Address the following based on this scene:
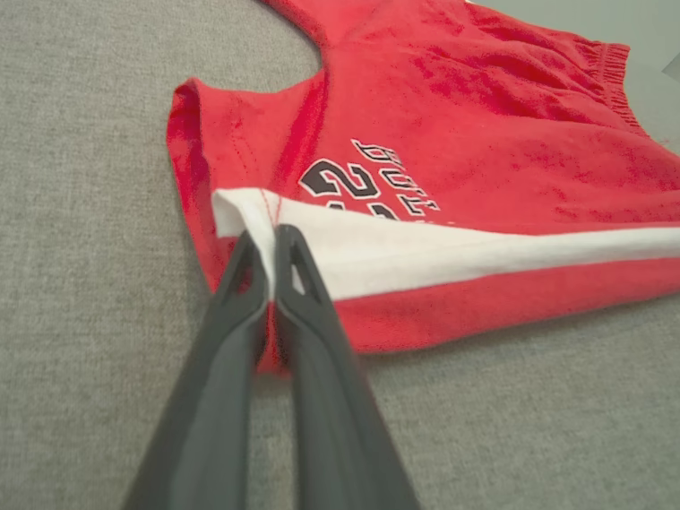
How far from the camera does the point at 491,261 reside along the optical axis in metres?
0.159

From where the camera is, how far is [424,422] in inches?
5.48

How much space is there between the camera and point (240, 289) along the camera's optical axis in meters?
0.085

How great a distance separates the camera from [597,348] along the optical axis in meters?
0.187

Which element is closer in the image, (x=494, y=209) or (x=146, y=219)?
(x=146, y=219)

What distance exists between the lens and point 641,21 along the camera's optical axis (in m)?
0.953

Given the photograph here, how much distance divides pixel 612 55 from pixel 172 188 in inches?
13.43

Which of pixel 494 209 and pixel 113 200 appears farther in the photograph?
pixel 494 209

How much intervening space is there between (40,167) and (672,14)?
48.89 inches

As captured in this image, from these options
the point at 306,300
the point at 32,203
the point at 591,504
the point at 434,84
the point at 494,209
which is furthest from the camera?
the point at 434,84

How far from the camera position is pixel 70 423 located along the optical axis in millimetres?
97

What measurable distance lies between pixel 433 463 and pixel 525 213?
0.375 ft

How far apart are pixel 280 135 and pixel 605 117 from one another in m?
0.206

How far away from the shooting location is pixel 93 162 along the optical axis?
13.4 cm

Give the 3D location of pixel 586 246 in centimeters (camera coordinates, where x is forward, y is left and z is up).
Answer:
(18.8, -9.4, 0.4)

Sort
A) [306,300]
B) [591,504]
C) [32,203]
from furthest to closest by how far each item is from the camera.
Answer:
[591,504] → [32,203] → [306,300]

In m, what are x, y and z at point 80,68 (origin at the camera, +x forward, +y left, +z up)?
(0.155, 0.104, 0.075)

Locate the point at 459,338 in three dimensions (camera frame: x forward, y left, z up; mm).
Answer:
(161, -39, -28)

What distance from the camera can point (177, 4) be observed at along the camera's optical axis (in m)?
0.212

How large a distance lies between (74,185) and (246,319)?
91mm

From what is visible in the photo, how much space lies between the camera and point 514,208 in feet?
0.661

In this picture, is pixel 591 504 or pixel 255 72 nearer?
pixel 591 504
